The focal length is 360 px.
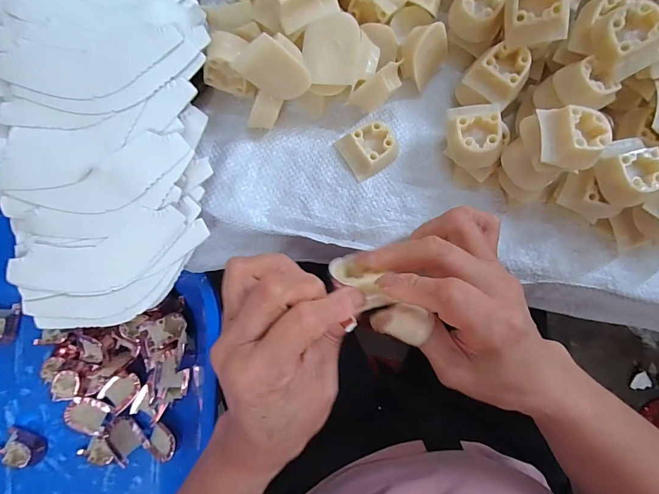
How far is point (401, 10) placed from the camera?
282mm

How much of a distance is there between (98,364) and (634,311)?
60.6 centimetres

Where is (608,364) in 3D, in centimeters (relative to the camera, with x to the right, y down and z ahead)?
(78.2, 32.9, 100.6)

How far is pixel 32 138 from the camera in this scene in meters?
0.241

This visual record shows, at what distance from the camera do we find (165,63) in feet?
0.799

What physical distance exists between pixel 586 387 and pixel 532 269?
101mm

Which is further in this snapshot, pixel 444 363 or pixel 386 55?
pixel 386 55

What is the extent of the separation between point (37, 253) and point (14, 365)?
370 millimetres

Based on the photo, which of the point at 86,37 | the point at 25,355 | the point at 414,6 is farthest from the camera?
the point at 25,355

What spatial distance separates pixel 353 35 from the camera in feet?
0.799

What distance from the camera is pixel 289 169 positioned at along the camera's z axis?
28.7 cm

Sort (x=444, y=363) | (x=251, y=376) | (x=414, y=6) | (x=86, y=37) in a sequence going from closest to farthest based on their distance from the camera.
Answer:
(x=251, y=376) → (x=444, y=363) → (x=86, y=37) → (x=414, y=6)

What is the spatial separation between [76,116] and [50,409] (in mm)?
448

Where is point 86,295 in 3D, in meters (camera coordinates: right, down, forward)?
(-0.168, 0.033, 0.257)

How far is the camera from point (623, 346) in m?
0.998

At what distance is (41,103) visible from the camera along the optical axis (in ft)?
0.791

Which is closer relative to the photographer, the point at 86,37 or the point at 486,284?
the point at 486,284

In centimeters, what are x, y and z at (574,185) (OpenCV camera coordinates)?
(17.8, -4.5, 25.9)

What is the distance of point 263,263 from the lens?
0.198 m

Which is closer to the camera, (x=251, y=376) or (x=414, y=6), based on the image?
(x=251, y=376)

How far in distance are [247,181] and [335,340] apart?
144 mm

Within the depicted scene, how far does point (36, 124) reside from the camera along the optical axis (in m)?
0.242

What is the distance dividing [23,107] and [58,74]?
0.031m
